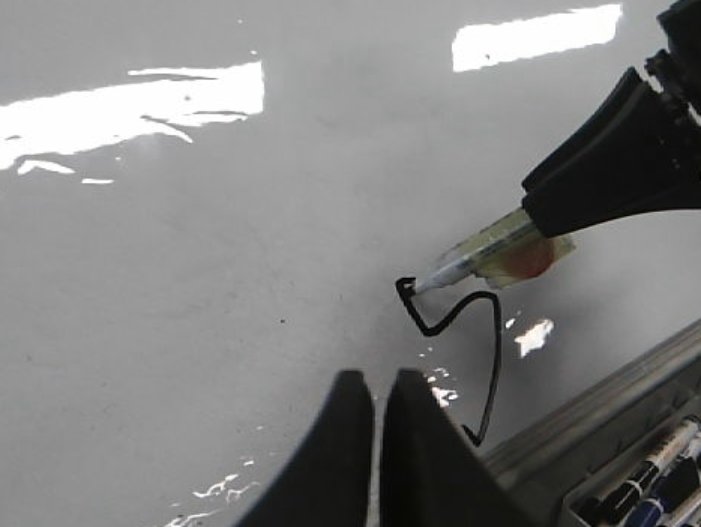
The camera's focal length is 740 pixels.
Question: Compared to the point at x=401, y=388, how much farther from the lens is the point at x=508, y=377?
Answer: 10.2 inches

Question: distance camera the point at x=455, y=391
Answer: 13.6 inches

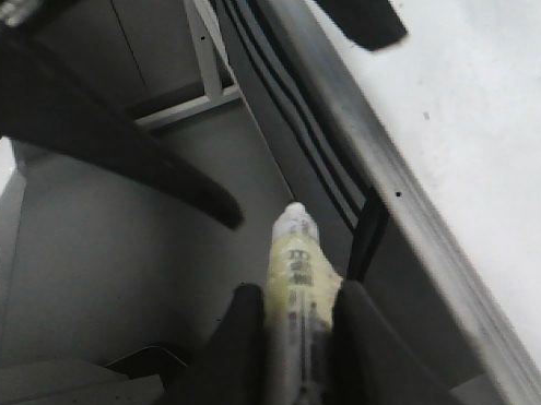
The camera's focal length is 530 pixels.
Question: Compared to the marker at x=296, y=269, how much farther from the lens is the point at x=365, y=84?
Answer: 6.2 inches

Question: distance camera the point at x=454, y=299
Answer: 9.0 inches

